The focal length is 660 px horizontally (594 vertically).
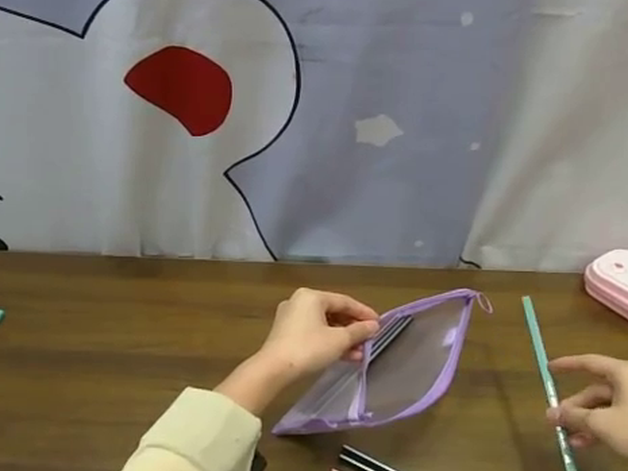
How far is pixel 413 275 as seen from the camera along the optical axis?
2.552 feet

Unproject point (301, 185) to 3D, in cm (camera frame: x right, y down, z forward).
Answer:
(-1.5, -5.9, 72.9)

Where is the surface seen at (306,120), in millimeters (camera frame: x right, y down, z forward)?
(-8, -126, 682)

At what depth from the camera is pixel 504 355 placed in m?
0.665

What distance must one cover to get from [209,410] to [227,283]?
36.9 cm

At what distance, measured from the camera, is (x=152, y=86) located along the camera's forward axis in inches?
25.10

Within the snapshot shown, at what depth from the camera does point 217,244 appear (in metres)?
0.787

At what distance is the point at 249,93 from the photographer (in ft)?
2.171

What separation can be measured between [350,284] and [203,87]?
0.953ft

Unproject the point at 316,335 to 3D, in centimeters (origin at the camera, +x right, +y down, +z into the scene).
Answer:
(0.2, 8.0, 47.4)

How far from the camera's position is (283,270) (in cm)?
79.2

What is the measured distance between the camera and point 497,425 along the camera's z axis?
588mm

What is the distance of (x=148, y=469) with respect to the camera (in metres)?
0.364

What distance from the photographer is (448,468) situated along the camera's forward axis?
54.8cm
